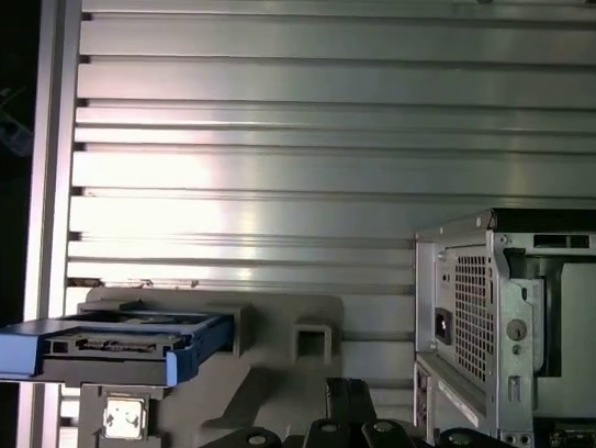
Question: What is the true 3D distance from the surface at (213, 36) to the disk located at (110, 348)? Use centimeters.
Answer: 28.8 cm

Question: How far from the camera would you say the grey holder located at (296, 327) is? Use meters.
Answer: 0.325 m

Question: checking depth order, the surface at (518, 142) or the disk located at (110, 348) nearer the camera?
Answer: The disk located at (110, 348)

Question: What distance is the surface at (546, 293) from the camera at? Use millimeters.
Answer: 196 mm

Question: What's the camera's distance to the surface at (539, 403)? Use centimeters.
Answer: 20.4 cm

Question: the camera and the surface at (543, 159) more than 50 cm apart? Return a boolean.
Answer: False

